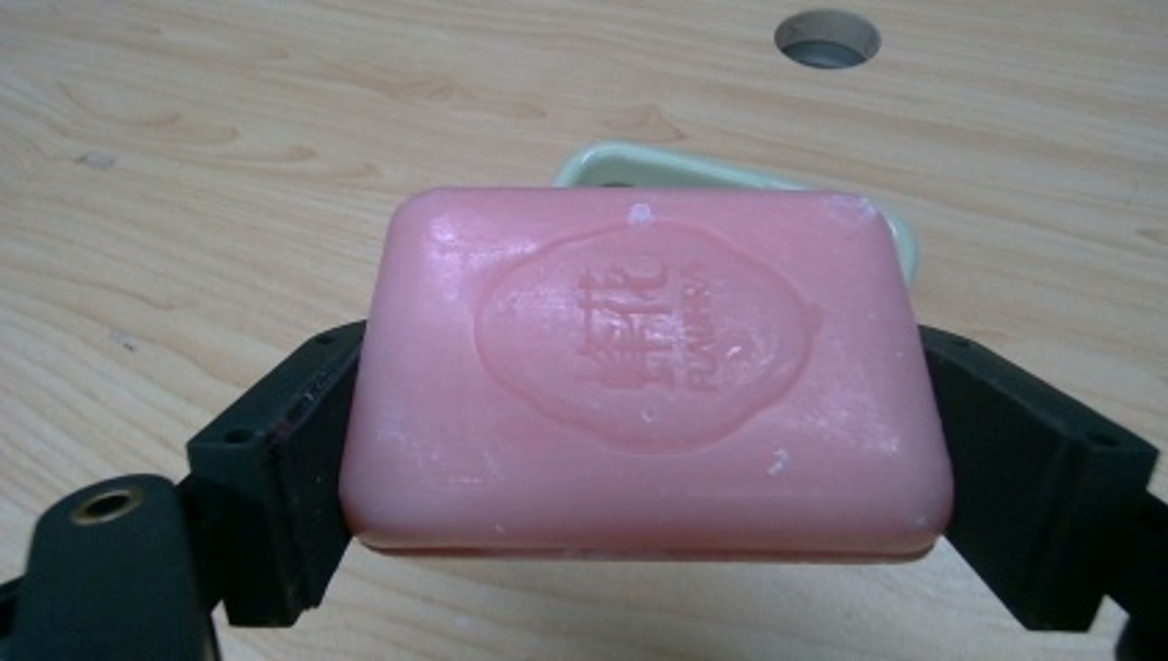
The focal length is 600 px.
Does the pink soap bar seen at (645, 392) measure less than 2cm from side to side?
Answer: No.
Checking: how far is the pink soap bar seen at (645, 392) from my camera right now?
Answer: 0.074m.
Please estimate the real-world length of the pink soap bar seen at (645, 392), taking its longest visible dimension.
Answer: 0.073m.
